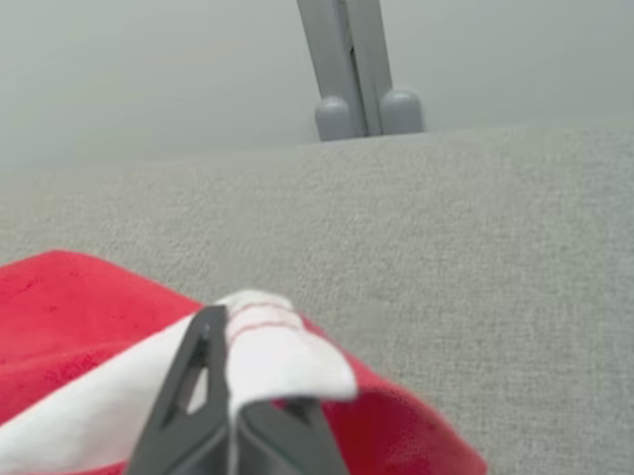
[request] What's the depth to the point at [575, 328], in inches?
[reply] 10.5 in
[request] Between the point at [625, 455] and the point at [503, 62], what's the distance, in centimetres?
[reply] 52.3 cm
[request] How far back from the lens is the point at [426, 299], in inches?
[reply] 11.5 in
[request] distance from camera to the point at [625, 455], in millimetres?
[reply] 226 mm
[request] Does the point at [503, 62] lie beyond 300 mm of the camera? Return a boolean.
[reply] True
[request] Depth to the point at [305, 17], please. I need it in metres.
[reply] 0.692 m
